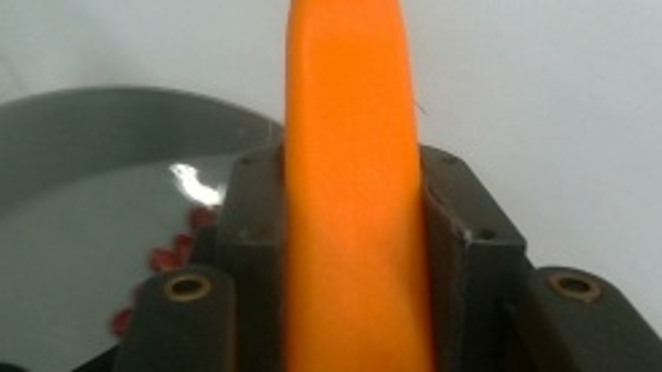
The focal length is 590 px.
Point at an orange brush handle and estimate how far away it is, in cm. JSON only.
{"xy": [359, 338], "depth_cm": 8.2}
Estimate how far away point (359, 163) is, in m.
0.092
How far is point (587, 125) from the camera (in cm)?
23.6
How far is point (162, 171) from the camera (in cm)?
22.7
